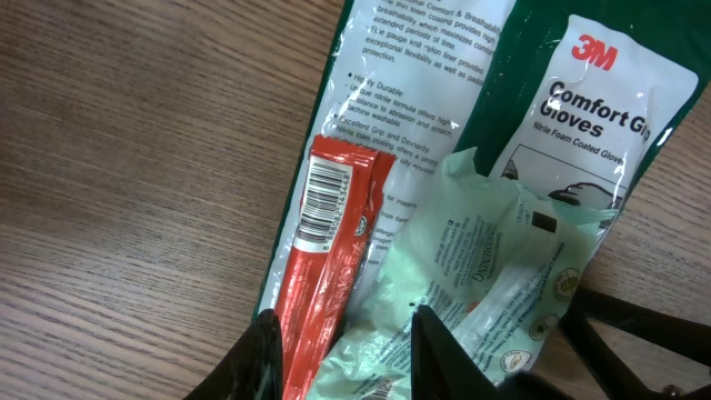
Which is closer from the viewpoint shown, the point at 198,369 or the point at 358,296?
the point at 358,296

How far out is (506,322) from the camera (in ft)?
0.45

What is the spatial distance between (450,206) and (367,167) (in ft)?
0.11

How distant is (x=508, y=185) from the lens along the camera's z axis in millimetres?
133

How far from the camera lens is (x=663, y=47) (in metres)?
0.13

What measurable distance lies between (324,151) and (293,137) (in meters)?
0.03

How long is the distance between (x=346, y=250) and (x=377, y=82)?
0.06 meters

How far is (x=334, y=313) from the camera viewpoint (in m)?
0.14

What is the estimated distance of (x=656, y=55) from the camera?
0.437 ft

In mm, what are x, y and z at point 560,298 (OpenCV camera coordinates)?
(77, 37, 136)

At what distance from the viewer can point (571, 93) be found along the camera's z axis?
0.13 metres

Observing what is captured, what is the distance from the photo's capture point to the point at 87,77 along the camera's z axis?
0.14 metres

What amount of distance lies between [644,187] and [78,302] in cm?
25.8

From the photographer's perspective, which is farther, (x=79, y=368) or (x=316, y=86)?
(x=79, y=368)

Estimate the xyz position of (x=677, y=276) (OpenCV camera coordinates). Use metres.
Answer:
(0.151, 0.035, 0.168)

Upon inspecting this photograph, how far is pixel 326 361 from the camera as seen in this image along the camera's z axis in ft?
0.47

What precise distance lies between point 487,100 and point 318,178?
0.227ft

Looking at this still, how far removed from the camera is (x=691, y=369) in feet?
0.60

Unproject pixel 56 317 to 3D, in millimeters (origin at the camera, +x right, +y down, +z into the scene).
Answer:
(-137, 53, 163)

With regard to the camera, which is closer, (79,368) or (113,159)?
(113,159)

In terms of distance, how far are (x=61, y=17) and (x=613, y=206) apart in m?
0.22
